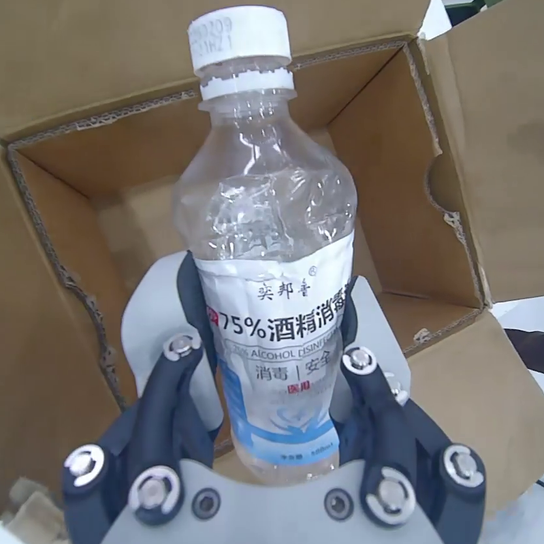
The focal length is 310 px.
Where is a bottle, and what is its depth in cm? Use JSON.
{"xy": [268, 196], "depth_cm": 9.4}
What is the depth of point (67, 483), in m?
0.06
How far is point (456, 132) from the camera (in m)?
0.25
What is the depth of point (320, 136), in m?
0.39
